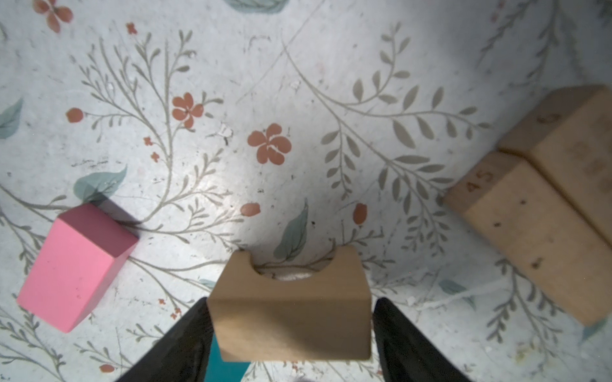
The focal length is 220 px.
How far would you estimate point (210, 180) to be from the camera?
9.4 cm

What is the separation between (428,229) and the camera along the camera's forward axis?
9.9cm

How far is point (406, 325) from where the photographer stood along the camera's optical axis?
0.252 ft

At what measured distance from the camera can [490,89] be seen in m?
0.081

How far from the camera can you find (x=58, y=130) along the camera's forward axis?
8.9cm

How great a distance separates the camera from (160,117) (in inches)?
3.39

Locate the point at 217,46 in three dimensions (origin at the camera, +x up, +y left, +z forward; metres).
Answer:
(0.051, 0.033, 0.078)

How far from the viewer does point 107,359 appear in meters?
0.133

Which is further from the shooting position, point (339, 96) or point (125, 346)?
point (125, 346)

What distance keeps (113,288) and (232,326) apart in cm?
8.7

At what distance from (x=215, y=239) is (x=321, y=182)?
0.189ft

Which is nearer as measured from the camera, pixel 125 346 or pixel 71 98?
pixel 71 98

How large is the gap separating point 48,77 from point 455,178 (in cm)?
17.1

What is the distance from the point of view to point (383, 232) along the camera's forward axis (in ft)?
0.328

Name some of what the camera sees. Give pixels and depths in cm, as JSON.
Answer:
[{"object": "notched tan block", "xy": [290, 318], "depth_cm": 7.8}]

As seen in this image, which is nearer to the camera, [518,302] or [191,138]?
[191,138]

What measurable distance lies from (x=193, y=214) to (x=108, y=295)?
2.96 inches

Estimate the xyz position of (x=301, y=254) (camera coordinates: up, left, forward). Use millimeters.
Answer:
(-29, 3, 105)
